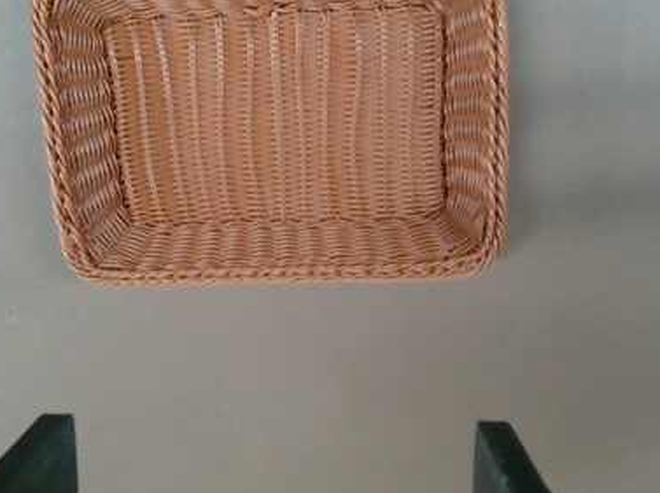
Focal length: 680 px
Operator: How far from the camera would you say the spot at pixel <174, 158> is in meters? Tell me briefly.
Robot: Somewhere near 0.564 meters.
Operator: How far from the camera would you say the brown basket at <275, 250> is in meters? Tell me briefly.
Robot: Somewhere near 0.550 meters.
Operator: How far from the camera would you say the spot at pixel <32, 492> is in meters? Tell me briefly.
Robot: Somewhere near 0.130 meters.
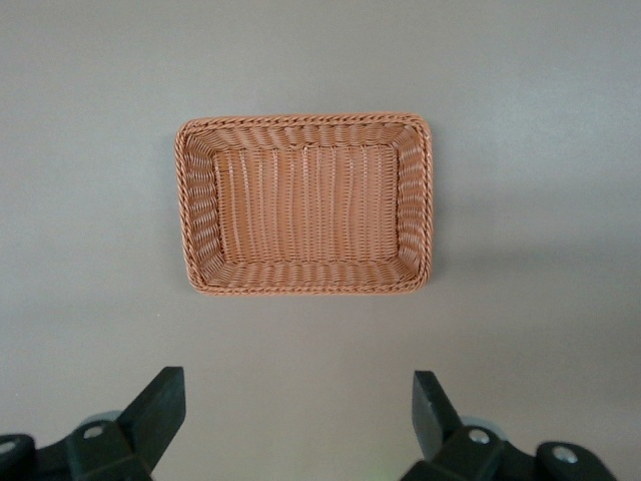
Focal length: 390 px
Operator: How far from the camera would you say the spot at pixel <425, 448> is in meters? Tell me briefly.
Robot: Somewhere near 0.131 meters.
Operator: How far from the camera would you say the spot at pixel <270, 339> is in meters? Tell me briefly.
Robot: Somewhere near 0.628 meters.
Operator: How far from the camera would you say the spot at pixel <469, 208> is in meters? Tell me briefly.
Robot: Somewhere near 0.585 meters.
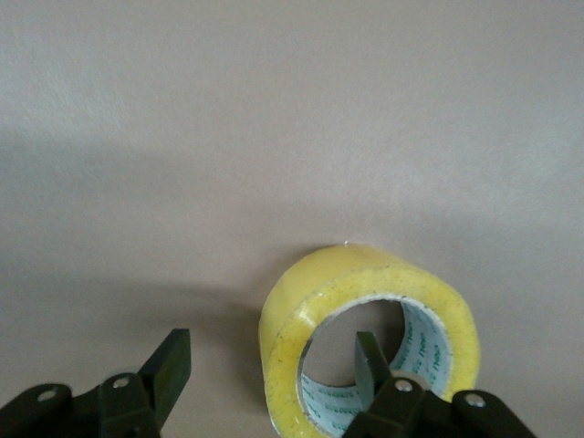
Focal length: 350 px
Operator: How far from the camera would you say the spot at pixel <170, 106> is in meters? Tell me briefly.
Robot: Somewhere near 0.179 meters.
Operator: How far from the camera would you say the spot at pixel <265, 367> is in meters? Tell me briefly.
Robot: Somewhere near 0.158 meters.
Operator: How far from the camera would you say the tape at <356, 301> is in meters? Tell me briefly.
Robot: Somewhere near 0.151 meters.
